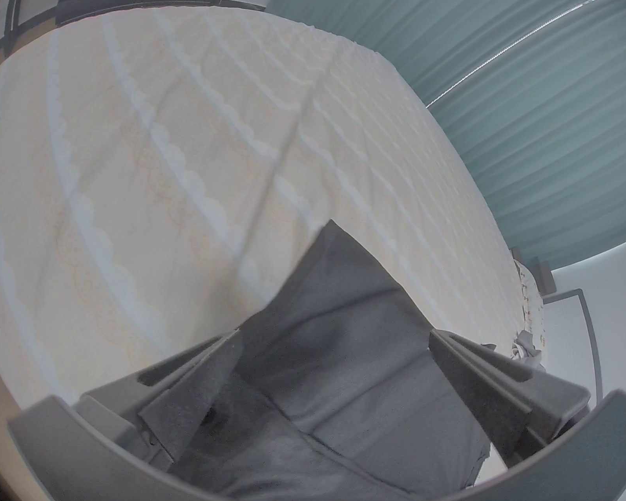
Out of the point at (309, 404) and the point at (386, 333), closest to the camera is the point at (309, 404).
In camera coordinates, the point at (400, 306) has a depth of 21.1 centimetres.
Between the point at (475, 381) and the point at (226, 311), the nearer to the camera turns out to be the point at (475, 381).
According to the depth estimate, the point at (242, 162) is 16.7 centimetres from the camera.
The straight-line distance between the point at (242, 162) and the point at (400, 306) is 21.6 centimetres.
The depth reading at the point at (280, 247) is 16.7 centimetres.
